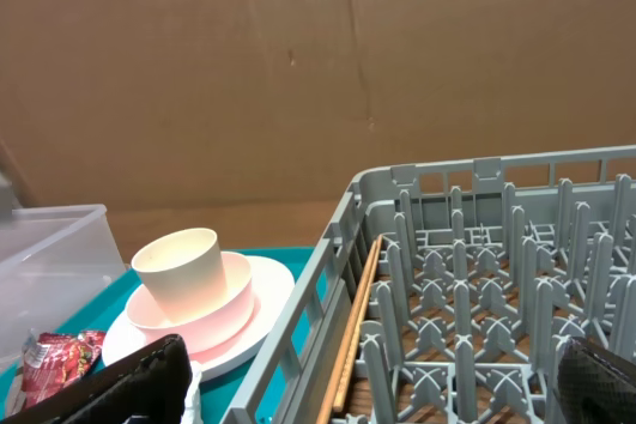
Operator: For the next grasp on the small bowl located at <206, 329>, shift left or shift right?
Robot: Left.
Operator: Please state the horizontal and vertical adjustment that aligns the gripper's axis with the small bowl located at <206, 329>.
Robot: Left by 14.7 cm / down by 16.2 cm.
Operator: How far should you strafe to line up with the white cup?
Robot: Left by 16.9 cm.
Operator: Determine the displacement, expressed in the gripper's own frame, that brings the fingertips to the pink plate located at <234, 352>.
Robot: Left by 12.1 cm / down by 17.7 cm / forward by 18.3 cm.
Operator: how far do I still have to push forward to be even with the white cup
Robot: 21.0 cm.
